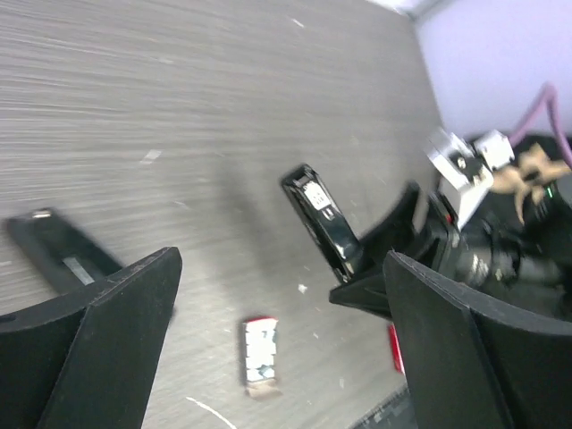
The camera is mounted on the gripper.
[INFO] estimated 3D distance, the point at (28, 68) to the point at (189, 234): 213 mm
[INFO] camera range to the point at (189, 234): 377 mm
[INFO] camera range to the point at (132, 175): 355 mm
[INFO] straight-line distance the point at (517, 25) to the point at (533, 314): 844 mm
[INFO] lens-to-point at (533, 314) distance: 82 mm
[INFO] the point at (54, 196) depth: 310 mm
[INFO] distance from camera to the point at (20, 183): 296 mm
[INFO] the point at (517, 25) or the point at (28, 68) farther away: the point at (517, 25)
